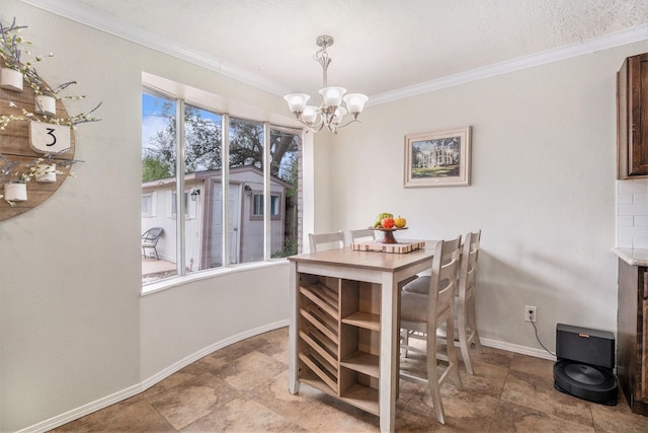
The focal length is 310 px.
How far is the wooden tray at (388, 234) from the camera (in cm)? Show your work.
Edges: (368, 229), (407, 228)
Physical size ≈ 29.6 cm
Apparent size = √((407 - 368)² + (229 - 228)²) = 39 px
Distance from the camera = focal length × physical size / apparent size = 310 × 29.6 / 39 = 235.3 cm
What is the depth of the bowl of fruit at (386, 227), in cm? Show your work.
Edges: (400, 216), (381, 242)
Physical size ≈ 23.9 cm
Apparent size = √((400 - 381)² + (242 - 216)²) = 32 px
Distance from the camera = focal length × physical size / apparent size = 310 × 23.9 / 32 = 231.5 cm
